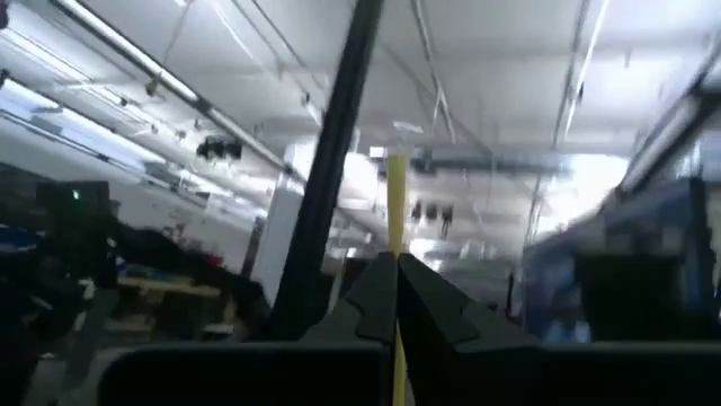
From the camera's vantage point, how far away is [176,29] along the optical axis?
118.97 inches

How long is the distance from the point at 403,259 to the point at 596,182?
4593 millimetres

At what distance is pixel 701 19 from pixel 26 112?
564.2 centimetres

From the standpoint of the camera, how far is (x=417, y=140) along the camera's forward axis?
12.761 feet

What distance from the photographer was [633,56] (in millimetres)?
2571

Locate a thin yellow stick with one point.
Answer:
(397, 186)

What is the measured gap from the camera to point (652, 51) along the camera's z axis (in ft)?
8.23

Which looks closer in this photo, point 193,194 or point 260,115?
point 260,115

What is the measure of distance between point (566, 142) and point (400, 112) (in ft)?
5.43

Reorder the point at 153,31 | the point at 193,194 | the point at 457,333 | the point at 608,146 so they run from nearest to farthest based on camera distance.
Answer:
the point at 457,333, the point at 153,31, the point at 608,146, the point at 193,194

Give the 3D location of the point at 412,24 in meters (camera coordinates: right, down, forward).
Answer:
(0.374, -1.315, 2.630)

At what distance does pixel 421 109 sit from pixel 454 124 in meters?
0.37

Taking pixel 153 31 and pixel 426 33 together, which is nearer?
pixel 426 33

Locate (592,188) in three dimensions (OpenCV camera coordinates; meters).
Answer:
(2.581, -0.187, 4.043)

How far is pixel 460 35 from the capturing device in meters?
2.66

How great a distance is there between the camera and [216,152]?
4546mm

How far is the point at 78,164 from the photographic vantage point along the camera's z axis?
3.84 meters

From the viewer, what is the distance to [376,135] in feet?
12.98
